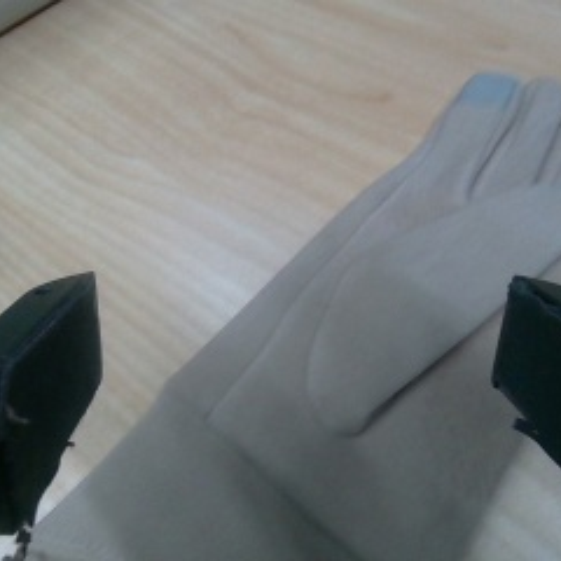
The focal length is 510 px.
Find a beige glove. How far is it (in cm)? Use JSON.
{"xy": [321, 445], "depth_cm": 13.6}
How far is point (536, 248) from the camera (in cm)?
15.3
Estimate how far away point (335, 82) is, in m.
0.232
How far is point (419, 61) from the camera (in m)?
0.236
